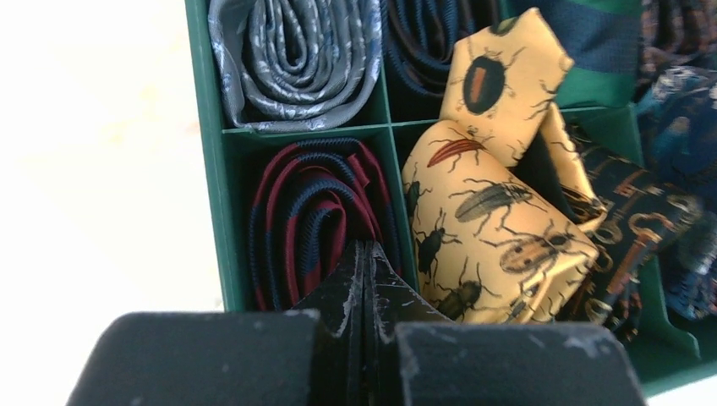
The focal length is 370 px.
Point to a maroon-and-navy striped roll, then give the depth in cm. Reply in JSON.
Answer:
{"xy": [309, 220], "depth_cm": 12.2}

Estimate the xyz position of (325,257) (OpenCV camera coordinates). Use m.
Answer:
(-0.013, 0.019, 0.125)

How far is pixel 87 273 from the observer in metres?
0.166

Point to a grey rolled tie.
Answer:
[296, 59]

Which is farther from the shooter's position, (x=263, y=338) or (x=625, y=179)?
(x=625, y=179)

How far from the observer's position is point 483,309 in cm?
10.1

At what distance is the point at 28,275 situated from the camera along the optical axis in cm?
16.0

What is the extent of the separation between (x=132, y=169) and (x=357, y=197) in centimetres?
11.8

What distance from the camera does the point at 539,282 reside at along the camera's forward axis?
9.7 centimetres

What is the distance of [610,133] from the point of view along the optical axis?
6.64 inches

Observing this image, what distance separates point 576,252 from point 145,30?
0.678 ft

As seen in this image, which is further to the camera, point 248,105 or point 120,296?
point 120,296

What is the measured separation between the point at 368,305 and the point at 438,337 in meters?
0.055

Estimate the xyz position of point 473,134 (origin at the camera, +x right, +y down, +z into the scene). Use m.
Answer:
(0.038, -0.024, 0.126)

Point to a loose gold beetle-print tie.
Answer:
[490, 212]

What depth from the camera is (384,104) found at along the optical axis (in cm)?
12.9

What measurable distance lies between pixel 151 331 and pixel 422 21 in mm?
152

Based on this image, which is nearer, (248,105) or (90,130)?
(248,105)

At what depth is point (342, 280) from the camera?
101 millimetres

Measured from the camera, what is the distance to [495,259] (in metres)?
0.102
